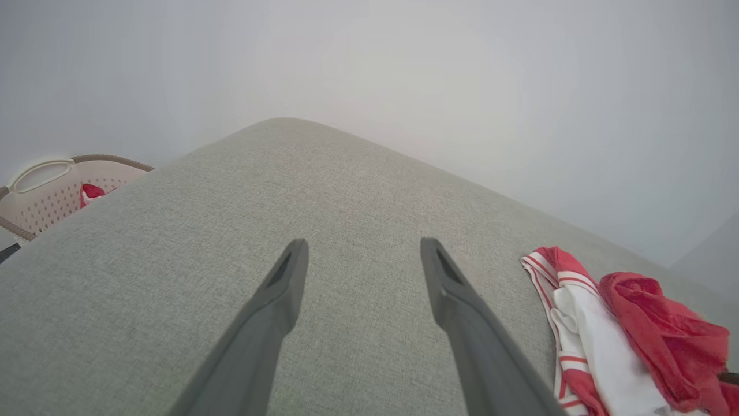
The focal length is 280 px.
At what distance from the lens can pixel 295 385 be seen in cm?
17.8

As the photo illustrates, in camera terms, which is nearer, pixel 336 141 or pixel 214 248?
pixel 214 248

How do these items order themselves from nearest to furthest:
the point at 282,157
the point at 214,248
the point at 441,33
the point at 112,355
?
the point at 112,355
the point at 214,248
the point at 282,157
the point at 441,33

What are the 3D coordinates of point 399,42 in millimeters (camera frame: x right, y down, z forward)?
(65, -326, 575)

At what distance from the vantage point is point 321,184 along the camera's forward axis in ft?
1.099

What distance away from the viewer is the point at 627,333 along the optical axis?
23.2 cm

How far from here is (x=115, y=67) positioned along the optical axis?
559 millimetres

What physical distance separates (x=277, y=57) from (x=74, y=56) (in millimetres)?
371

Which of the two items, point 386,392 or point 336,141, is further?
point 336,141

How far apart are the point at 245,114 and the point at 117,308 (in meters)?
0.655

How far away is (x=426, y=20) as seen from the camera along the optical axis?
0.544 metres

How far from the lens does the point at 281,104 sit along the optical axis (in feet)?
2.304

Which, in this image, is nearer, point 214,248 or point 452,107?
point 214,248

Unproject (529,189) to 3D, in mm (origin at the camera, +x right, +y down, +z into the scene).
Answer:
(386, -28, 668)

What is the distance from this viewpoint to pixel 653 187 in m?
0.604

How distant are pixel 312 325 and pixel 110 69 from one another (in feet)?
2.282

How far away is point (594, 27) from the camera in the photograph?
0.483 m

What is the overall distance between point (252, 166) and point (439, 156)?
0.465m

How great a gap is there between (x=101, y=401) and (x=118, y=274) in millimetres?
86

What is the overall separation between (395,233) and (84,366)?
0.809 feet

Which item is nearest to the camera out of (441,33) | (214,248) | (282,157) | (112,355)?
(112,355)

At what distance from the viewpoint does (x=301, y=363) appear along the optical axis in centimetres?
18.7

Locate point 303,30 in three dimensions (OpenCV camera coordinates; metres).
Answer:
(-0.140, -0.371, 0.607)
